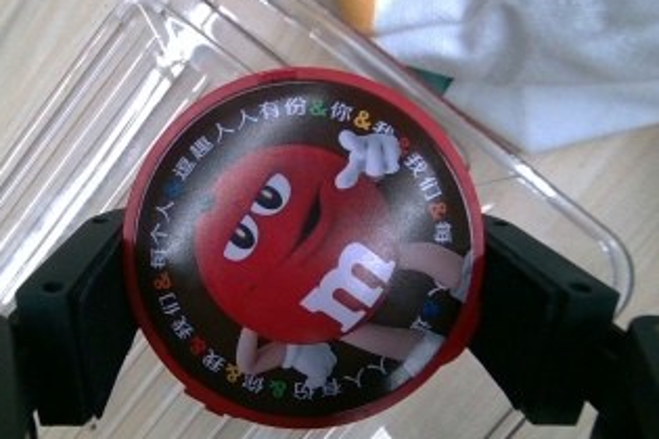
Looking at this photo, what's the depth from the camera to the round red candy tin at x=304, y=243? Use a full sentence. In camera coordinates, the round red candy tin at x=304, y=243 has a depth of 0.073 meters.
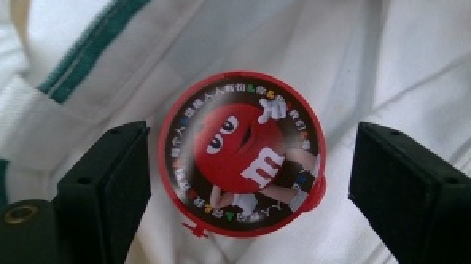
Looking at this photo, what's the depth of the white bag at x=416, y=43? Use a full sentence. In camera coordinates, the white bag at x=416, y=43 has a depth of 0.196 meters.
